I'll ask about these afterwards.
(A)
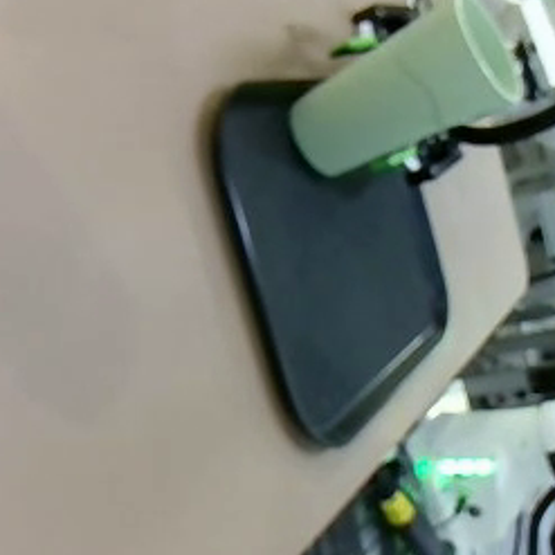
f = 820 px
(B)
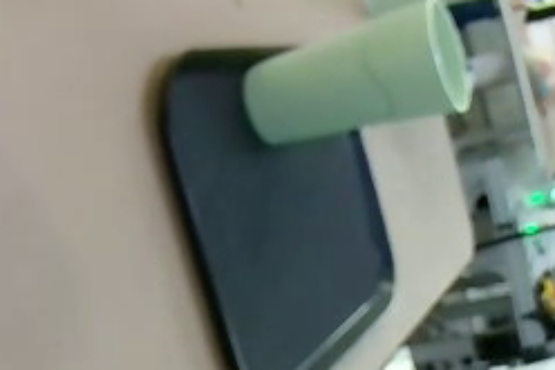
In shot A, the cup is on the right.
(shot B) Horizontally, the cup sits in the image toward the right.
